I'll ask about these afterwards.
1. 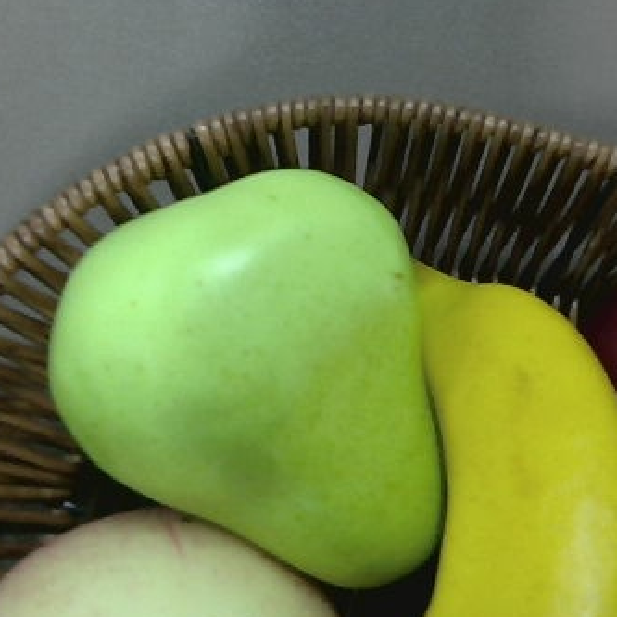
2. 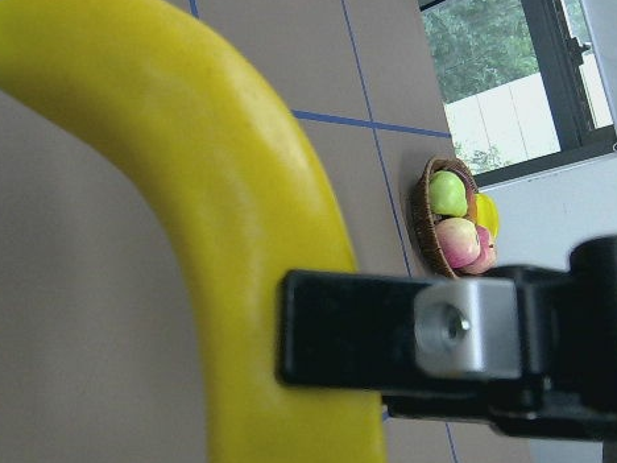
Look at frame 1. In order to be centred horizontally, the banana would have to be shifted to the left.
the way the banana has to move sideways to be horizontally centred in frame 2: right.
